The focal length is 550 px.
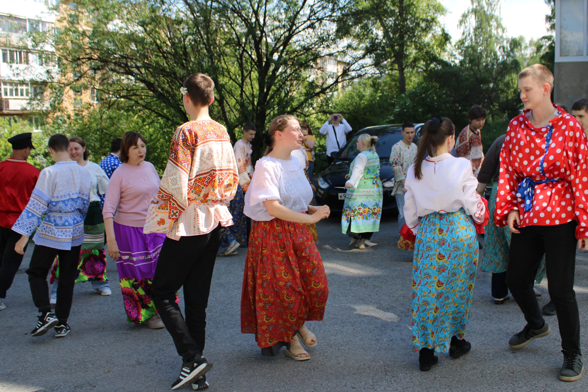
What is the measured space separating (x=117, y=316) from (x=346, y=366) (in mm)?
2554

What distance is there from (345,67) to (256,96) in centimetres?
257

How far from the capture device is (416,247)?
3776 millimetres

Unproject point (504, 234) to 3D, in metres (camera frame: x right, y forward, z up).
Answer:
(1.87, 4.85, -0.35)

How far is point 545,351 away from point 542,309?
0.92 m

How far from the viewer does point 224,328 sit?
479cm

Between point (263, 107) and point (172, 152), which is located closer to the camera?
point (172, 152)

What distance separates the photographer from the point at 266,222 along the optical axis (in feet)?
12.6

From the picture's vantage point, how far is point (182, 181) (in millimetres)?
3390

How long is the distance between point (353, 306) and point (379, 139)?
6482 mm

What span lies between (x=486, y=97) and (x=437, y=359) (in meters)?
27.5

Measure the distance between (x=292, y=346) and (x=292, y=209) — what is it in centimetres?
104

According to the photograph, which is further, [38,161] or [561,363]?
[38,161]

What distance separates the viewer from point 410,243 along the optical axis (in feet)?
22.2

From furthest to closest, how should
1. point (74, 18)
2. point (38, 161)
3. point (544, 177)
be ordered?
point (38, 161) → point (74, 18) → point (544, 177)

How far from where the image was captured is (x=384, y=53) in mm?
14425

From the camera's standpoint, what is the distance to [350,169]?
734cm

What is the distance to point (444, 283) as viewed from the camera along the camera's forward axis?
360cm

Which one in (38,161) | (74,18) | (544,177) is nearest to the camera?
(544,177)

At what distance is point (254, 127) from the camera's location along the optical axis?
8.42 meters

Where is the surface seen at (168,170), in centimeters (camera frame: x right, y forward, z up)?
(-78, 345, 16)

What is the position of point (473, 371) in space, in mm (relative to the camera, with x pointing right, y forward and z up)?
(1195, 3652, -1167)

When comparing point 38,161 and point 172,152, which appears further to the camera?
point 38,161
